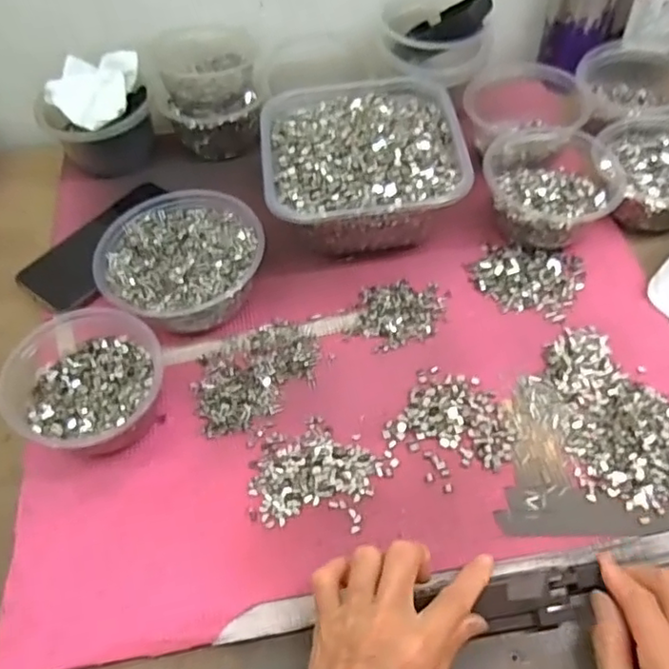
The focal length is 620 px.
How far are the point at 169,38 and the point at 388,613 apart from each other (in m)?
0.57

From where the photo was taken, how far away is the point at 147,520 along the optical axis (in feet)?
1.46

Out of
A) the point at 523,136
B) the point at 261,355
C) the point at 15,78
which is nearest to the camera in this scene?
the point at 261,355

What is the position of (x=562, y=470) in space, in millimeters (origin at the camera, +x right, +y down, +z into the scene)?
(164, 98, 438)

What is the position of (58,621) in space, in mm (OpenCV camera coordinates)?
(-179, 186, 404)

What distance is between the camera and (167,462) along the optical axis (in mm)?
468

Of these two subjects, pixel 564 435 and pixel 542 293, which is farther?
pixel 542 293

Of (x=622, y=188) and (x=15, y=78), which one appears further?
(x=15, y=78)

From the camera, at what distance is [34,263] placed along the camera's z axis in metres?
0.59

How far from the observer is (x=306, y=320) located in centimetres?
53.5

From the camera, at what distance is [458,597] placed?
36.7 cm

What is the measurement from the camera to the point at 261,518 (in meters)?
0.43

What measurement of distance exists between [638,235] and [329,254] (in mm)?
287

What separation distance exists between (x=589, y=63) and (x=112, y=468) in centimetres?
56.2

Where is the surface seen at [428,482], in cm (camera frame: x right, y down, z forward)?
(6.7, 10.6, 44.0)

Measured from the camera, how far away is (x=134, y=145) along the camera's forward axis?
0.65 m

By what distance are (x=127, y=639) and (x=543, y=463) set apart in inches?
12.03

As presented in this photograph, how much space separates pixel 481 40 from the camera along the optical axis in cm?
62.8

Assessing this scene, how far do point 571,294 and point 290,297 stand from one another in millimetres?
240

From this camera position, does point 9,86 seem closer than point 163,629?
No

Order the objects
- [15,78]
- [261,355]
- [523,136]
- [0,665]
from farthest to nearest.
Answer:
[15,78] → [523,136] → [261,355] → [0,665]

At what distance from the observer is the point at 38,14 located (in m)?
0.62

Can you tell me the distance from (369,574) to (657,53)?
0.57 meters
